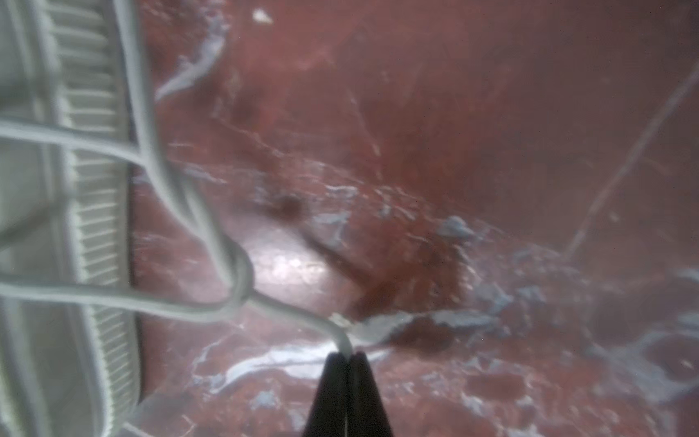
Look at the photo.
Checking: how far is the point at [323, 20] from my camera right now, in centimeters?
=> Close to 7.9 cm.
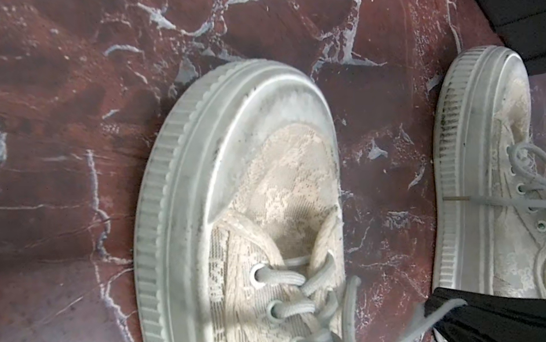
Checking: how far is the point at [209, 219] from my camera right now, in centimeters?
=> Close to 13.9 cm.
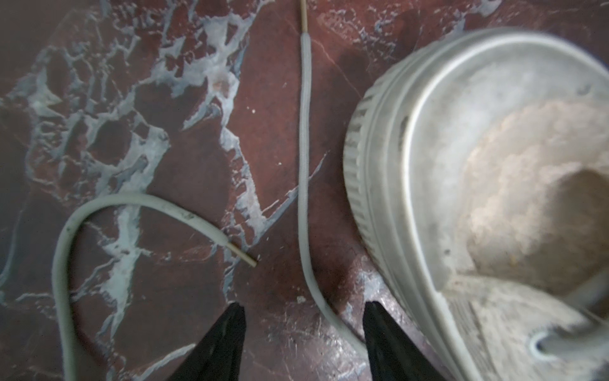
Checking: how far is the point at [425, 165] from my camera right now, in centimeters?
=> Close to 6.1 cm.
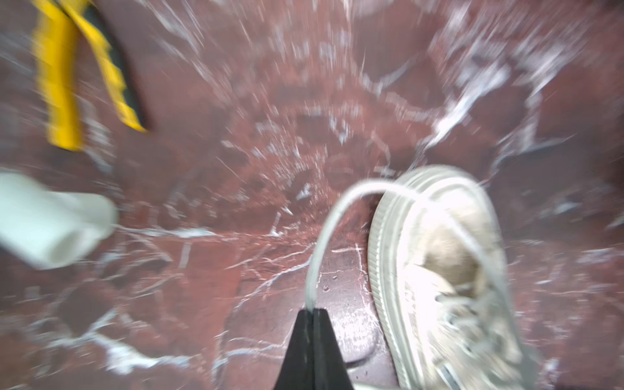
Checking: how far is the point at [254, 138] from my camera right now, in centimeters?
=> Close to 20.3 cm.
